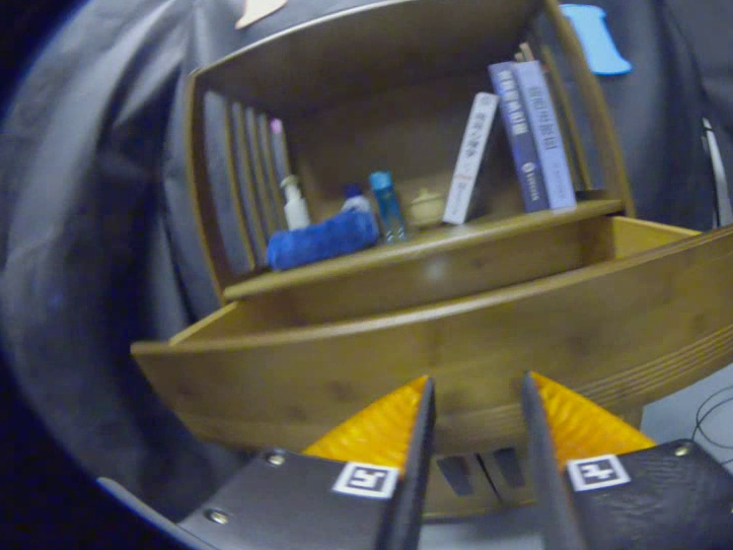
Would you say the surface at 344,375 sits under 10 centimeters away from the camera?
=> Nope.
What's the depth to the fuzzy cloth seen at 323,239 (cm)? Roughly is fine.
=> Approx. 49 centimeters.
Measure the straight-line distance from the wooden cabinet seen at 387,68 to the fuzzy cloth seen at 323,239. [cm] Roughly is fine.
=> Approx. 41 centimeters.
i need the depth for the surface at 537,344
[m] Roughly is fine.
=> Approx. 0.16 meters.
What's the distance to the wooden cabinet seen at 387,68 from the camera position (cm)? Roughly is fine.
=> Approx. 54 centimeters.
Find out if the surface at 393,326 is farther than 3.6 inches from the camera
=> Yep.
